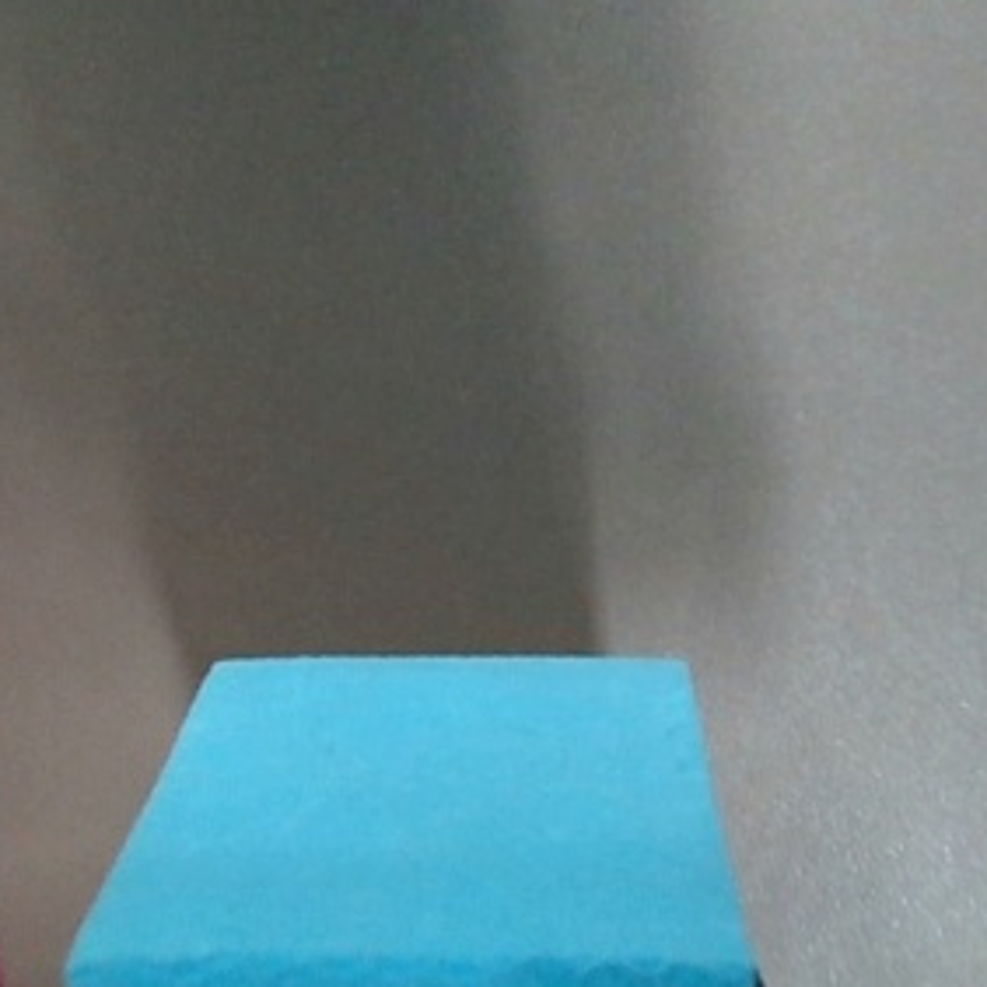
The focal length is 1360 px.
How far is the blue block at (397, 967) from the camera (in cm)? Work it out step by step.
True size ≈ 5.7 cm
Edge pixels: (68, 967), (754, 967)
Apparent size = 754 − 68 = 686 px
Depth = focal length × true size / apparent size = 1360 × 5.7 / 686 = 11.3 cm
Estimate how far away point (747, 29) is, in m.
0.208
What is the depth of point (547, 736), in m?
0.147
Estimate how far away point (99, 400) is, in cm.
22.1
